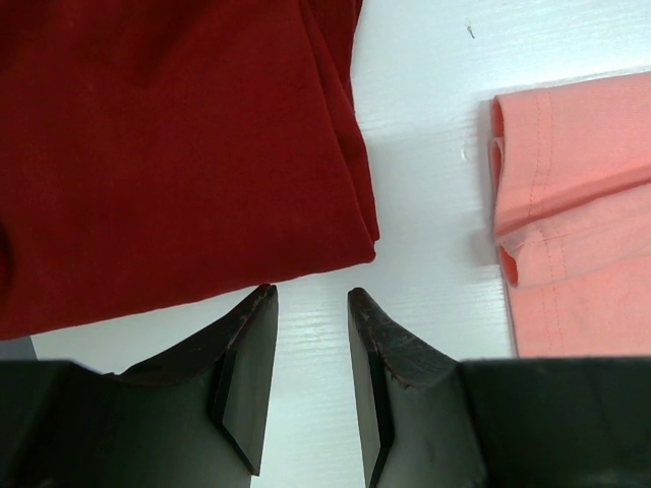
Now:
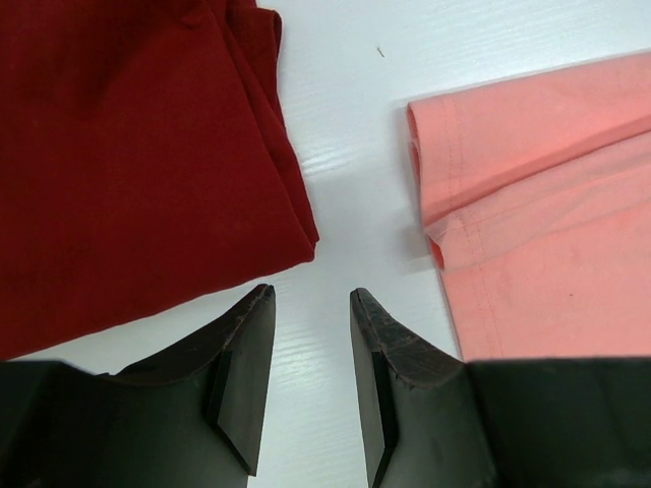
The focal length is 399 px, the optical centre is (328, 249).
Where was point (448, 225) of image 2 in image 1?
[526, 236]
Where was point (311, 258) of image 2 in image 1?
[371, 259]
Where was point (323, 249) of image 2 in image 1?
[384, 249]
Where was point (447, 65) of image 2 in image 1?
[546, 53]
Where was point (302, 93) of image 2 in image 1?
[377, 73]
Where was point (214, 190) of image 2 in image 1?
[274, 176]
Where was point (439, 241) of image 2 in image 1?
[515, 254]
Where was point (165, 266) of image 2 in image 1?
[214, 253]
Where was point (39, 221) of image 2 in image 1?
[88, 191]
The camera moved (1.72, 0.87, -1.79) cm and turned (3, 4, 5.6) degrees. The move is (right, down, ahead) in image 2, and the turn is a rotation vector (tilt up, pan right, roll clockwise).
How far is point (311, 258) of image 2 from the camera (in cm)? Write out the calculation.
In image 1: (371, 259)
Lens distortion: small
Without the rotation = (371, 259) rotated by (-3, -4, -5.6) degrees = (345, 277)
Parallax in x = 345 − 311 = 34 px
Pixels from centre = 345 − 328 = 17 px
Depth = (focal length × move right − pixels from centre × move ahead) / parallax = (399 × 1.72 − 17 × (-1.79)) / 34 = (686.28 − (-30.43)) / 34 = 716.71 / 34 = 21.1 cm
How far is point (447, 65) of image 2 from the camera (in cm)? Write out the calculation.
In image 1: (546, 53)
Lens distortion: small
Without the rotation = (546, 53) rotated by (-3, -4, -5.6) degrees = (489, 66)
Parallax in x = 489 − 447 = 42 px
Pixels from centre = 489 − 328 = 161 px
Depth = (focal length × move right − pixels from centre × move ahead) / parallax = (399 × 1.72 − 161 × (-1.79)) / 42 = (686.28 − (-288.19)) / 42 = 974.47 / 42 = 23.2 cm
